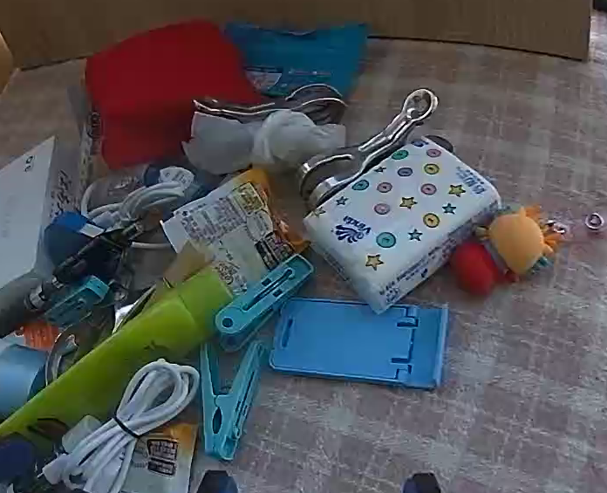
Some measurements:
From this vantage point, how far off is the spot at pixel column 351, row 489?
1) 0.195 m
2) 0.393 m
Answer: 1
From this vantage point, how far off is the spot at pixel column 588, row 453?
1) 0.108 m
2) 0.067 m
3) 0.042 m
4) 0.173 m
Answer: 4
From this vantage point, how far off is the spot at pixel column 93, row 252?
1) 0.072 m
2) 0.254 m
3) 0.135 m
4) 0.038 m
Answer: 2
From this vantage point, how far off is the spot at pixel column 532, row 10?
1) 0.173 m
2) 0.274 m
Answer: 2
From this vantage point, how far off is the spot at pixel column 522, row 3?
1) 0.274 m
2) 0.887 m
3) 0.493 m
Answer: 1
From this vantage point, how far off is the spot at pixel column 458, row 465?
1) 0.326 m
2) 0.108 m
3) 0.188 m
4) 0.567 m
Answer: 3
